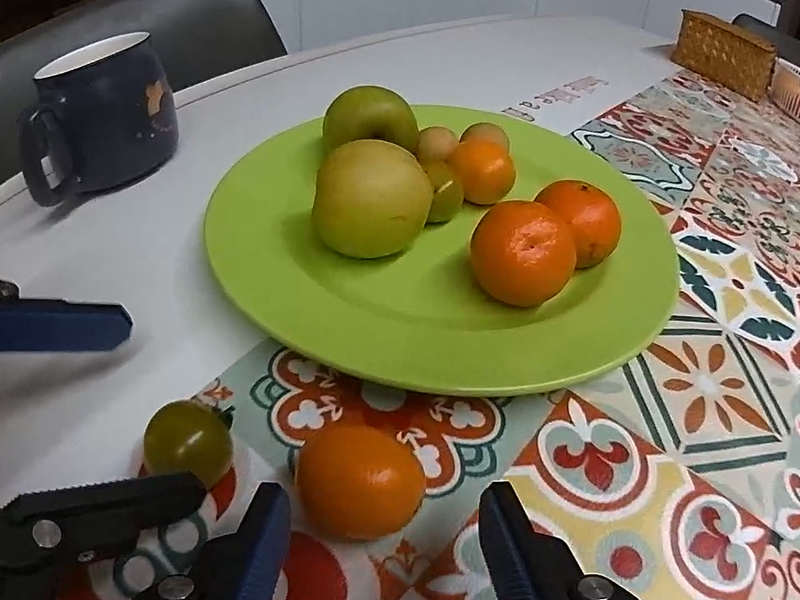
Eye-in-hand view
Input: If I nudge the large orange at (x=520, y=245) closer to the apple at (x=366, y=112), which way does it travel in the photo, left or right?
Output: Left
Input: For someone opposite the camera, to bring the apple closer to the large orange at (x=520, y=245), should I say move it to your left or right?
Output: Left
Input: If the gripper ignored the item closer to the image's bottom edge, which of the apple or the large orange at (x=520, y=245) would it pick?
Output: The apple
